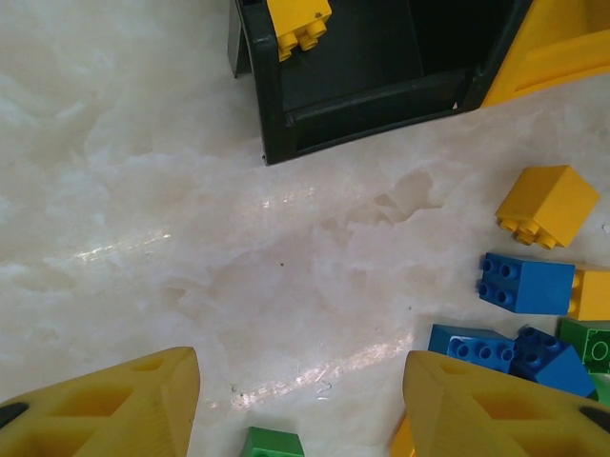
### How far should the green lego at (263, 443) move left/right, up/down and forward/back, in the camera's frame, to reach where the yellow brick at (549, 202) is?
16.7 cm to the right, 13.9 cm up, 0.4 cm forward

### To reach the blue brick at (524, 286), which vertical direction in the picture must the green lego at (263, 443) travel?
Up

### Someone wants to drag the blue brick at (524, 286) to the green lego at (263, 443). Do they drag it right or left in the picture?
Left

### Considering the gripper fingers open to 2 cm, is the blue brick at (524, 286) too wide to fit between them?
Yes

